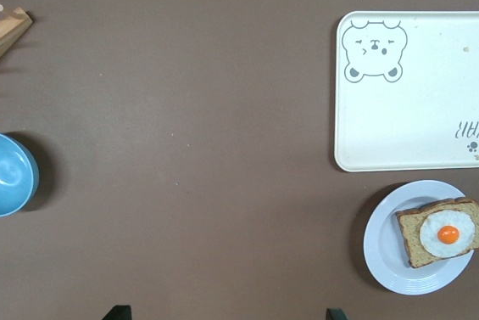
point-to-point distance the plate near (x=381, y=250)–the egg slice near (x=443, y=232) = 109 mm.
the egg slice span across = 100 mm.
